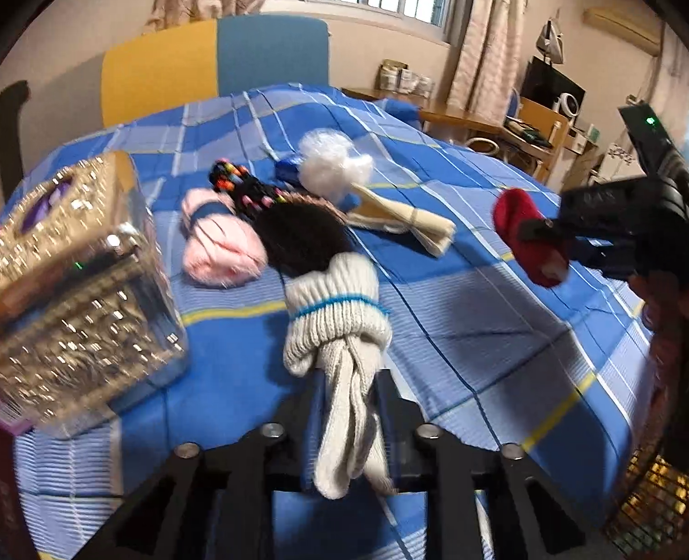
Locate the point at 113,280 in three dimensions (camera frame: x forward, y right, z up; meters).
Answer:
(0.080, -0.088, 0.002)

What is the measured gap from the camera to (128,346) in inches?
3.77

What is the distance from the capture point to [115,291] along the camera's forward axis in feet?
0.269

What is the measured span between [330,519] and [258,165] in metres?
0.395

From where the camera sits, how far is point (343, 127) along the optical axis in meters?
0.445

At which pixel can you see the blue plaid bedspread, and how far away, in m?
(464, 331), 0.186 m

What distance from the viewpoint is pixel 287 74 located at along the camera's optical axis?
714 mm

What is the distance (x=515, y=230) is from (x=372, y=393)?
0.605 ft

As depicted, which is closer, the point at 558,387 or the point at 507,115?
the point at 558,387

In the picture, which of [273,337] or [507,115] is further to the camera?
[507,115]

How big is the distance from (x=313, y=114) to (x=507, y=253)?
1.360 ft

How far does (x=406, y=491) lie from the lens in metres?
0.059

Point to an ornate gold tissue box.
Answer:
(68, 277)

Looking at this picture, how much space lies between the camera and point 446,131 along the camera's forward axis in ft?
2.969

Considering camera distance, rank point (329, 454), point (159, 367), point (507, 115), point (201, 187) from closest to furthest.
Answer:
point (329, 454) → point (159, 367) → point (201, 187) → point (507, 115)

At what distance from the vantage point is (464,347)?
0.175 m

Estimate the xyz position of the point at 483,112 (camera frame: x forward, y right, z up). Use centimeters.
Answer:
(120.9, 75.5, 94.4)

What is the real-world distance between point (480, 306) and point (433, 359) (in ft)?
0.240

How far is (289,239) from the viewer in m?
0.202
